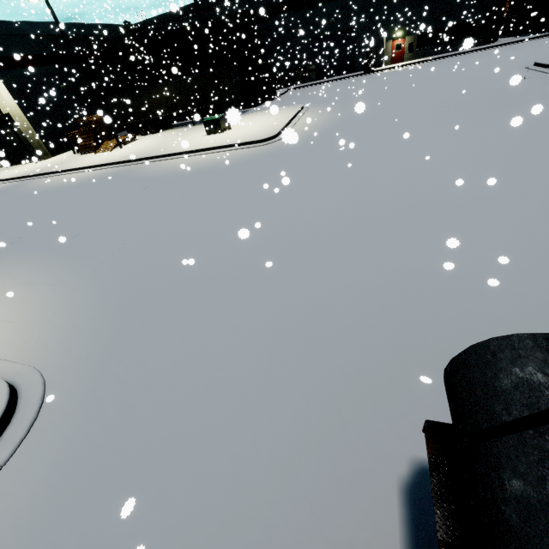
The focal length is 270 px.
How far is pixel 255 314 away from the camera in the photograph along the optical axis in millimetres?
5375

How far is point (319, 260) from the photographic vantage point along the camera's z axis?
633 centimetres

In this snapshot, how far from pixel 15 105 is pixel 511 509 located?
129 feet

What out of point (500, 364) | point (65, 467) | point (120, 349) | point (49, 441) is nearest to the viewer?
point (500, 364)

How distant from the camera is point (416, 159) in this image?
9812 millimetres

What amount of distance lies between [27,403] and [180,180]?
1134 centimetres

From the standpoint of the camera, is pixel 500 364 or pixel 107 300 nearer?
pixel 500 364

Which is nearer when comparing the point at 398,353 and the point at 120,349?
the point at 398,353

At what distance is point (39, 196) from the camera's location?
56.6 ft

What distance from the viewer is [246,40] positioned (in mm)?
29375

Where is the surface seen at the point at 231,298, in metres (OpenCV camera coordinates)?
(-0.93, 0.51, 5.91)

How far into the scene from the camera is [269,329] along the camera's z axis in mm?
4988

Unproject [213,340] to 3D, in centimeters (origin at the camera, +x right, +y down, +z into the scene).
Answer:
(-113, 121, 508)

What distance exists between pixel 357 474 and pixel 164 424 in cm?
270

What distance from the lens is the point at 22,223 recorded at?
1332cm

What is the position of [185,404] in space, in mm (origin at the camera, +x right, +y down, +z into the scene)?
(-1348, 1973, 4168)

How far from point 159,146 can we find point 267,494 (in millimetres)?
23658

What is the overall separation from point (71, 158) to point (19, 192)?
319 inches

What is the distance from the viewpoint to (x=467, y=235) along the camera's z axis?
5.99 meters

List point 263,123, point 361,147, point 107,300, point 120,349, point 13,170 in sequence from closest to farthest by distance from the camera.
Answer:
point 120,349 → point 107,300 → point 361,147 → point 263,123 → point 13,170

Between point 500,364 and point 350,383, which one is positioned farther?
point 350,383

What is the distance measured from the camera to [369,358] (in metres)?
4.16

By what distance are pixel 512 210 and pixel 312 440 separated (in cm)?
683
